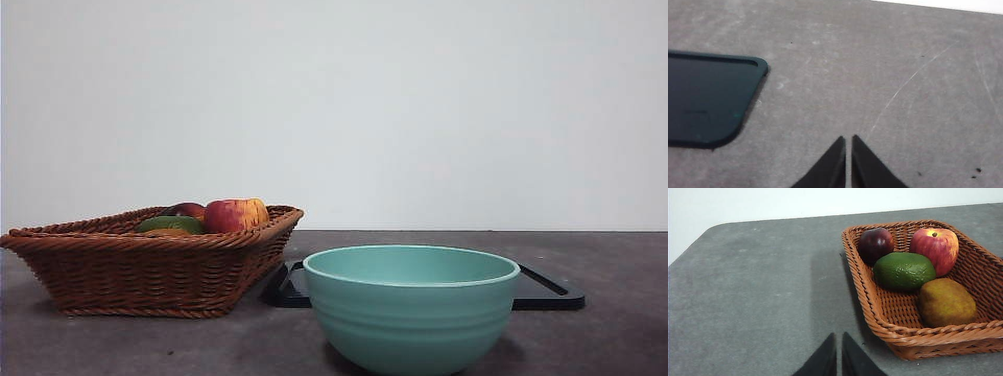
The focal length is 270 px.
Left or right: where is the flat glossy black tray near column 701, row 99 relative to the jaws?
left
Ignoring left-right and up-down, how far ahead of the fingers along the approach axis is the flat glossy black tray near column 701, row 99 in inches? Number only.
6.7
